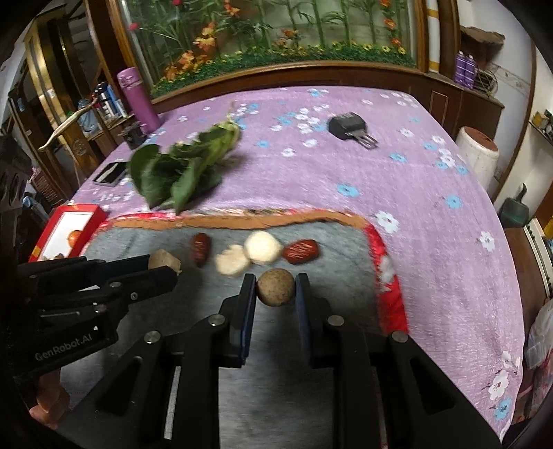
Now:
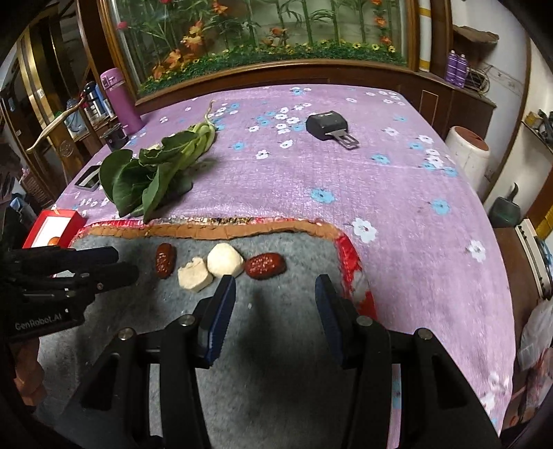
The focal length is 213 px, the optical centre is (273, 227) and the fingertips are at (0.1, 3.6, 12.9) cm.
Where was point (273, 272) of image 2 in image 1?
[309, 257]
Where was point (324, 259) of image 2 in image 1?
[355, 245]
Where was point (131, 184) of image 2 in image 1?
[161, 178]
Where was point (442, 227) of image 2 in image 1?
[455, 220]
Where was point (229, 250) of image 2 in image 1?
[266, 238]
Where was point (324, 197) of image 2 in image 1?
[350, 191]
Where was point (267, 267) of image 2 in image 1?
[303, 253]
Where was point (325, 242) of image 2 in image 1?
[355, 230]
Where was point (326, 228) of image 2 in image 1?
[354, 218]
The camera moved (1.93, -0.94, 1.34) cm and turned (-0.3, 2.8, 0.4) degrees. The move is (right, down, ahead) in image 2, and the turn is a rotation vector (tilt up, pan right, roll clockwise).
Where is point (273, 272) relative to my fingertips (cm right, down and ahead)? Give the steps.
In image 1: (309, 257)
Lens distortion: small
Without the rotation = (309, 257) rotated by (0.3, -2.8, -0.4) degrees = (299, 255)
Disparity in x = 299 - 273 = 26 px
Pixels from centre = 299 - 273 = 26 px
Depth = (focal length * move right - pixels from centre * move ahead) / disparity = (213 * 1.93 - 26 * 1.34) / 26 = (411.09 - 34.84) / 26 = 376.25 / 26 = 14.5 cm
Right of the camera = (x - centre x) * depth / focal length = (273 - 273) * 14.5 / 213 = 0.0 cm
Down from the camera = (y - centre y) * depth / focal length = (272 - 227) * 14.5 / 213 = 3.1 cm
From the fingertips = (right, down, depth) - fingertips = (0.0, 3.1, 14.5) - (0.1, 3.6, 12.9) = (-0.1, -0.5, 1.6) cm
Between the fingers? no
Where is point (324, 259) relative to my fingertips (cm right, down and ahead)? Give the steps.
In image 1: (355, 245)
Lens distortion: too large to triangulate
Depth ~ 14.2 cm
Right of the camera = (x - centre x) * depth / focal length = (324 - 273) * 14.2 / 213 = 3.4 cm
Down from the camera = (y - centre y) * depth / focal length = (259 - 227) * 14.2 / 213 = 2.1 cm
From the fingertips = (right, down, depth) - fingertips = (3.4, 2.1, 14.2) - (0.1, 3.6, 12.9) = (3.3, -1.5, 1.3) cm
Between the fingers? no
